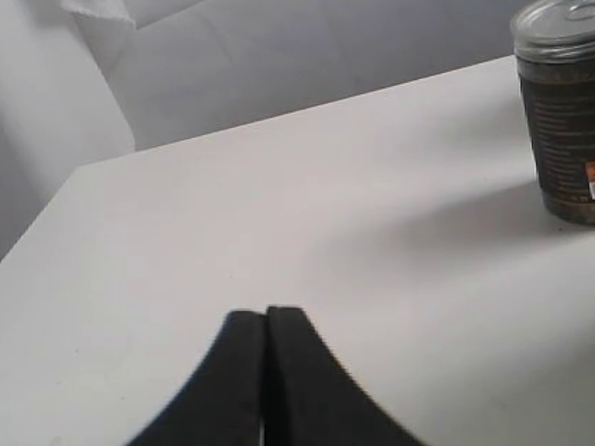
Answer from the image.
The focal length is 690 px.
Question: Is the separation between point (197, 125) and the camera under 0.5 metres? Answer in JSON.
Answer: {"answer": false}

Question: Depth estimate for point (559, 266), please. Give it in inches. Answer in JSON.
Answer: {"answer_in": 15.4}

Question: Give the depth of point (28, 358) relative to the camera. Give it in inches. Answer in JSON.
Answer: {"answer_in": 19.1}

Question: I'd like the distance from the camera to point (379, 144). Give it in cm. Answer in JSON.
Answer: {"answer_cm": 57.0}

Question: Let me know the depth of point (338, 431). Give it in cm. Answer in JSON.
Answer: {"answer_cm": 7.9}

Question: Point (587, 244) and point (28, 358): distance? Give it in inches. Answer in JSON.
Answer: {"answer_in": 14.6}

